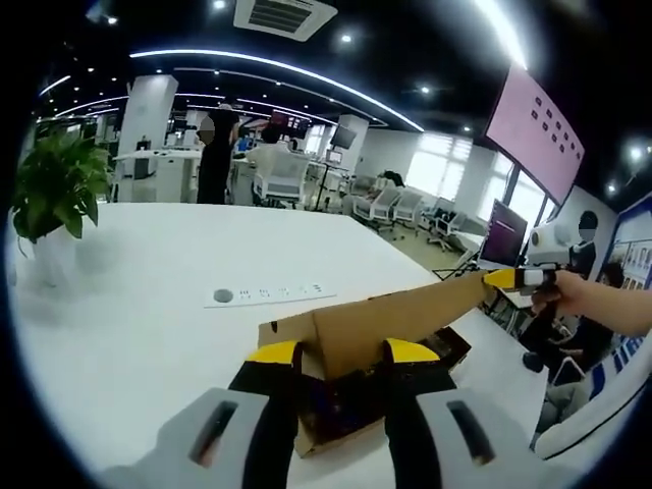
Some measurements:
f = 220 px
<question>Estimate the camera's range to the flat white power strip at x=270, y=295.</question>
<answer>The flat white power strip at x=270, y=295 appears at a camera distance of 41.7 cm.</answer>
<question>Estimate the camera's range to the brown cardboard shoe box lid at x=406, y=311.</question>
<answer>The brown cardboard shoe box lid at x=406, y=311 appears at a camera distance of 13.8 cm.</answer>
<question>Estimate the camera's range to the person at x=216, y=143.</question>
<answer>The person at x=216, y=143 appears at a camera distance of 196.7 cm.</answer>
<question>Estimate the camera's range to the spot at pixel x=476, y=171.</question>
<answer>The spot at pixel x=476, y=171 appears at a camera distance of 390.3 cm.</answer>
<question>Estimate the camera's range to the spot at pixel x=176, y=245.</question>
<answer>The spot at pixel x=176, y=245 appears at a camera distance of 45.4 cm.</answer>
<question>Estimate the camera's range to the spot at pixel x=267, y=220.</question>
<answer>The spot at pixel x=267, y=220 appears at a camera distance of 78.5 cm.</answer>
